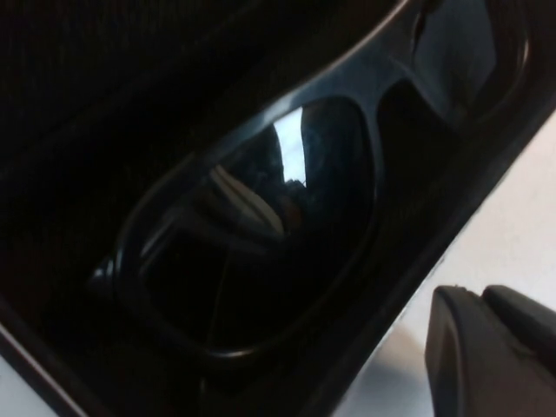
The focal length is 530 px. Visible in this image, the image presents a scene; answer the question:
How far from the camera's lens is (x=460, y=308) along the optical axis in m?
0.095

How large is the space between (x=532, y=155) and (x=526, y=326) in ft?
0.272

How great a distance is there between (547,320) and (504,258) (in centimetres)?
5.4

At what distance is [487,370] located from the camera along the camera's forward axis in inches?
2.74

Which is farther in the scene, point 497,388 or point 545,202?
point 545,202

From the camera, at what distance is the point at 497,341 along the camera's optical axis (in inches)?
3.18

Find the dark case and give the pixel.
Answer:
(408, 283)

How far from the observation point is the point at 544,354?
0.084 meters

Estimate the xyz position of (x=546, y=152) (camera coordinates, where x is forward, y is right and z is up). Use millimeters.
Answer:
(160, 82, 20)

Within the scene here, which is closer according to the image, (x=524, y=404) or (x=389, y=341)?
(x=524, y=404)

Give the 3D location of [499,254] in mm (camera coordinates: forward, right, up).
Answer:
(142, 60, -9)

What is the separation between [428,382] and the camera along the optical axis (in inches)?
4.78

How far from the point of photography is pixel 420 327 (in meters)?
0.129

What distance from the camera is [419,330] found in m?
0.128

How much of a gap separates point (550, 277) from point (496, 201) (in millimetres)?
25

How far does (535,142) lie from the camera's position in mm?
159

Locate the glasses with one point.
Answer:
[261,216]

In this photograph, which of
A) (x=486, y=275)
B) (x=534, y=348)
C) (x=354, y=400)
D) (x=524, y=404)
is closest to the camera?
(x=524, y=404)

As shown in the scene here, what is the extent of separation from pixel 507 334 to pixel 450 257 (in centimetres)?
5.2
